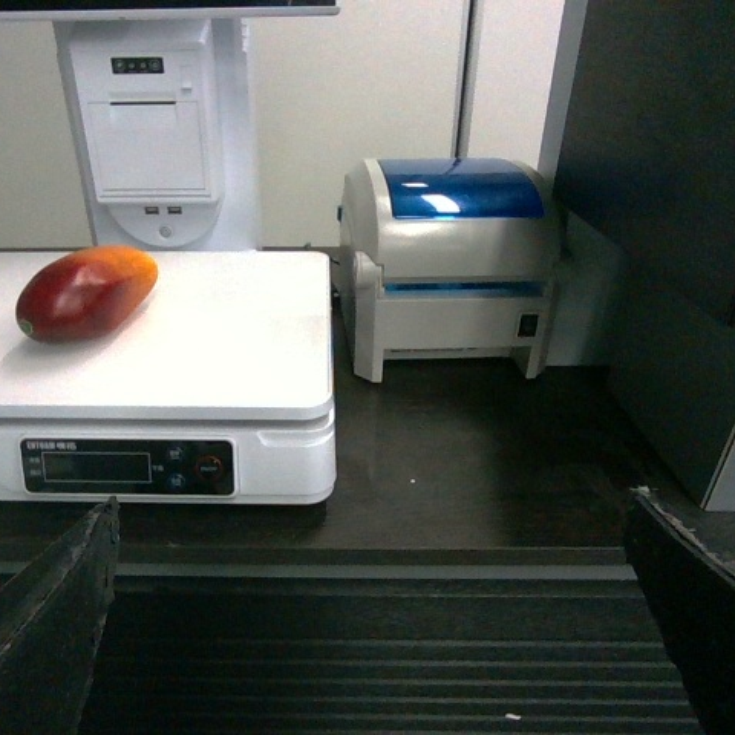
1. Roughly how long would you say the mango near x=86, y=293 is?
About 105 mm
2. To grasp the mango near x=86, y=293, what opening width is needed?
About 63 mm
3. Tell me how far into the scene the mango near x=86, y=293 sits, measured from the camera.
About 415 mm
